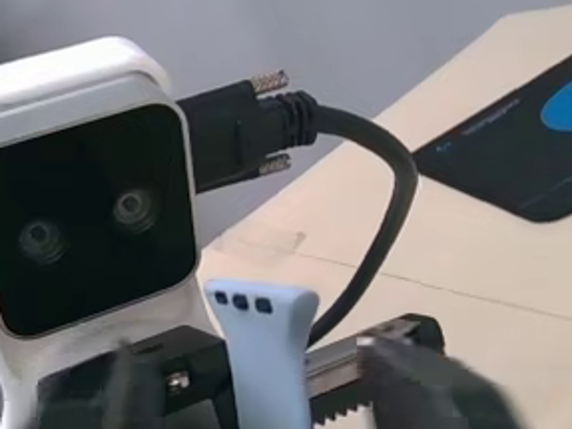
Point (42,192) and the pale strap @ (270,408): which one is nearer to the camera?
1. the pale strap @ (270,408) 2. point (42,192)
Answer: 1
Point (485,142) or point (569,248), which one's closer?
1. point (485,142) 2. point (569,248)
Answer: 2
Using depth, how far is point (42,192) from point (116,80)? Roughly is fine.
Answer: 1 inch
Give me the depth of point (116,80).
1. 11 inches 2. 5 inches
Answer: 2
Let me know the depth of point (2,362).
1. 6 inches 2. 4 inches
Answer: 1
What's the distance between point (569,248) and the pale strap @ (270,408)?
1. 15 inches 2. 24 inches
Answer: 1
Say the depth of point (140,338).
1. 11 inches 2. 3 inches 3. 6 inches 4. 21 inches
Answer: 3
